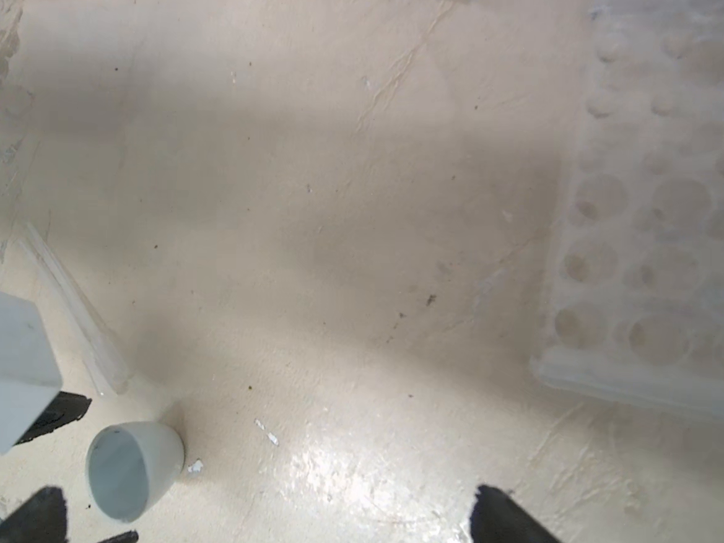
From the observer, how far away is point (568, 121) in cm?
18.5

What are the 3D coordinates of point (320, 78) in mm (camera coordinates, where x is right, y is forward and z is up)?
(-22, 212, 90)

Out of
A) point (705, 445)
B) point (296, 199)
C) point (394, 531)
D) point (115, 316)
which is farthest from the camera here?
point (115, 316)

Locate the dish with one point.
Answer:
[132, 469]

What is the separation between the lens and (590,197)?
0.180m

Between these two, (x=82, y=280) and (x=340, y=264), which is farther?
(x=82, y=280)

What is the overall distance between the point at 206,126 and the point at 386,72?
102 millimetres

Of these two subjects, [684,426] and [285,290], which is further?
[285,290]

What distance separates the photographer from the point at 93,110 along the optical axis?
0.253m

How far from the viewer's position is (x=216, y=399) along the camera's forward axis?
21.4cm

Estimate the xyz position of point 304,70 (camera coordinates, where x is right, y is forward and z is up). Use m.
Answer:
(-0.031, 0.215, 0.096)

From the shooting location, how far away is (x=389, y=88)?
0.203 m

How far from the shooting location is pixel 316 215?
20.8cm

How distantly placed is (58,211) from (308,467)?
23.2cm

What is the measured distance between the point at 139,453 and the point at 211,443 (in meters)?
0.038

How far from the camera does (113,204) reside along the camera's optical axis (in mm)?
243

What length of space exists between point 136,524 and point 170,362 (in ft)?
0.306

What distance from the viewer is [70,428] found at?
24.0 centimetres
